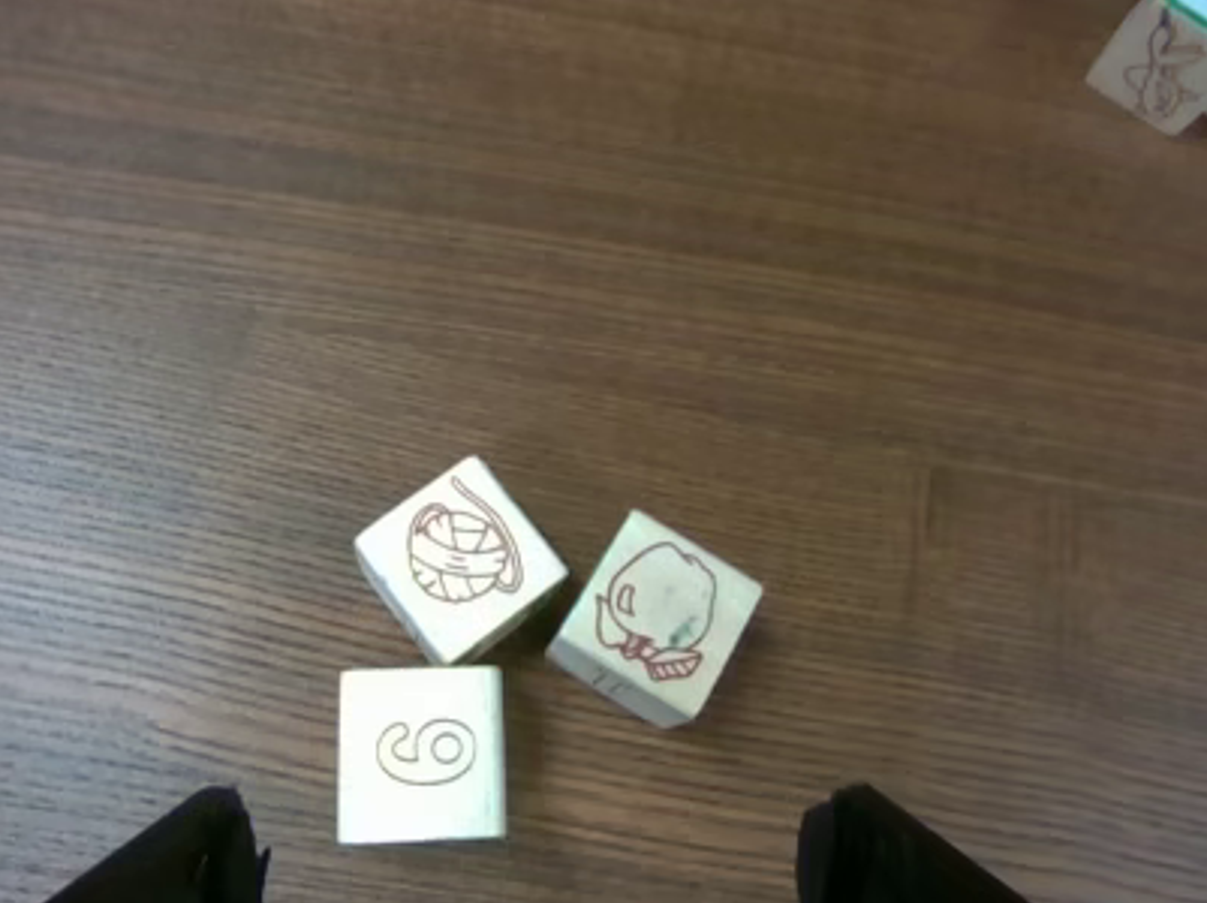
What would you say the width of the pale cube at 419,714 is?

~1.1 inches

